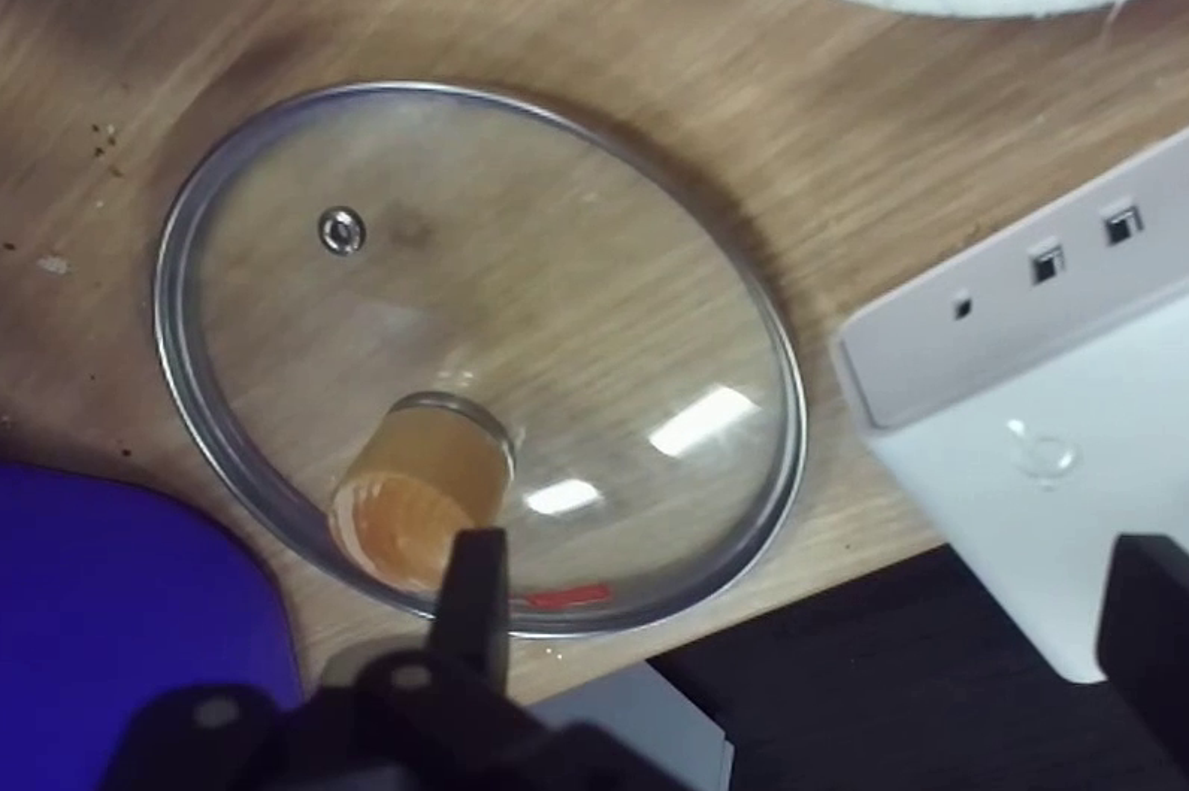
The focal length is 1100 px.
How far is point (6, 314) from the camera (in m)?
0.31
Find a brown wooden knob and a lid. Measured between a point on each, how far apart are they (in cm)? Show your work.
Brown wooden knob: pixel (426, 479), depth ≈ 23.3 cm
Lid: pixel (472, 338), depth ≈ 27.2 cm
Difference across the image ≈ 3.4 cm
Depth difference = 27.2 - 23.3 = 3.9 cm
Straight-line distance = √(difference across the image² + depth difference²) = √(3.4² + 3.9²) = 5.2 cm
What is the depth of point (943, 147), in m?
0.22
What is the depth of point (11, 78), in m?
0.26
